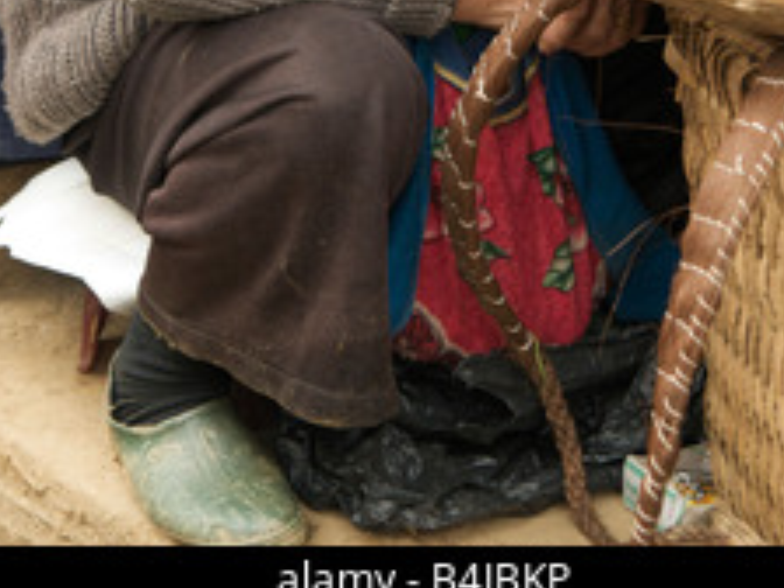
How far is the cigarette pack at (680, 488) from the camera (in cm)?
190.4
